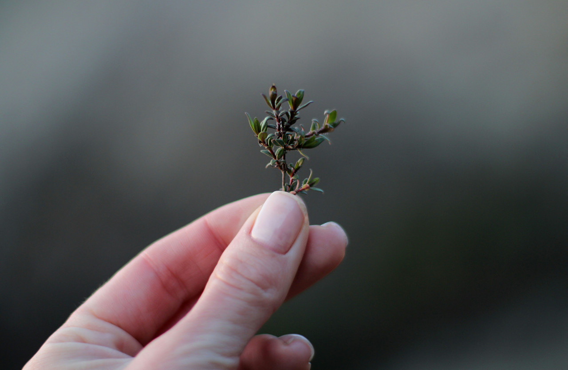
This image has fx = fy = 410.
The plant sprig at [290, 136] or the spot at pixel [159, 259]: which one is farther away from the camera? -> It would be the spot at pixel [159, 259].
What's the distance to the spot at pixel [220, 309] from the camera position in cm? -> Its depth is about 9.9 centimeters.
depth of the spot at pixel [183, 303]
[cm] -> The spot at pixel [183, 303] sits about 16.7 centimeters away.
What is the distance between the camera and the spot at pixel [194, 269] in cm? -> It's about 16.1 centimeters away.
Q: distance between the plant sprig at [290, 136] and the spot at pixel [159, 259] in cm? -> Roughly 7.3 centimeters.
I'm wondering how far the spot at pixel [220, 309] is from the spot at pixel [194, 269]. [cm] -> Just about 6.5 centimeters.
